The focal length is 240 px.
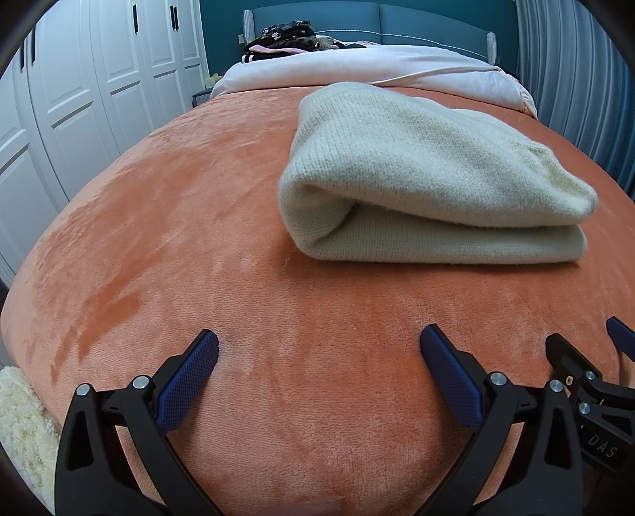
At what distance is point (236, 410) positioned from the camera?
0.271ft

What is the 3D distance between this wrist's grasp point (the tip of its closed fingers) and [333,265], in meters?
0.033

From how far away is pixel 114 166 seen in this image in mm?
316

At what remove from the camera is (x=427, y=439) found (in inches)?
2.74

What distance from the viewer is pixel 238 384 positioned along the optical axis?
0.299 ft

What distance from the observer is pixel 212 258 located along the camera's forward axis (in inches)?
5.66

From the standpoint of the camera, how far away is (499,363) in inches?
3.40

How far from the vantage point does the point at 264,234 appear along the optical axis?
0.157 m

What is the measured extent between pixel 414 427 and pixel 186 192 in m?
0.248

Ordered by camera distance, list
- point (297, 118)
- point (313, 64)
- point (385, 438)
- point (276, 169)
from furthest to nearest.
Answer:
point (313, 64), point (297, 118), point (276, 169), point (385, 438)

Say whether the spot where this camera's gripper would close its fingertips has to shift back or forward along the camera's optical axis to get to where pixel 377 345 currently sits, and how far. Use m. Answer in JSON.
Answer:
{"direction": "back", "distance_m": 0.029}

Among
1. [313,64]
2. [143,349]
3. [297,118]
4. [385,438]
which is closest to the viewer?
[385,438]

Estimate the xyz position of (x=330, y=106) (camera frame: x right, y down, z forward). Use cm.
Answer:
(0.8, -9.0, 12.3)

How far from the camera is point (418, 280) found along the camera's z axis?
12.6 cm

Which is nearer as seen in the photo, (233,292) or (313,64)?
(233,292)

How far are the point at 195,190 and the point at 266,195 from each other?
7.8 cm

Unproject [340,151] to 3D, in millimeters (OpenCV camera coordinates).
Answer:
(11, -47, 99)

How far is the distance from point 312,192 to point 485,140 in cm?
11.9

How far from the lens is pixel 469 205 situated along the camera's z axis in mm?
106

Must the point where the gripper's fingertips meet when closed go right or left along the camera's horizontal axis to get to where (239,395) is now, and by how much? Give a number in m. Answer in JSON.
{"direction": "left", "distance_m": 0.032}

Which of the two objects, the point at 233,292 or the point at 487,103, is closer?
the point at 233,292

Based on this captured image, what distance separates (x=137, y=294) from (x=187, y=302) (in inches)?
1.63

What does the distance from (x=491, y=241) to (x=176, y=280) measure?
0.630 feet

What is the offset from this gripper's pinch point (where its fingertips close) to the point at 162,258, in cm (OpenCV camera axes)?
(-10.5, -3.6, 1.5)

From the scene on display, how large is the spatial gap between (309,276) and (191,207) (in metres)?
0.129

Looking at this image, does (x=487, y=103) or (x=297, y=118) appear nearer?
(x=297, y=118)

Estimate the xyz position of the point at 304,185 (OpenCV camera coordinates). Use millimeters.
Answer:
(-5, -31, 101)
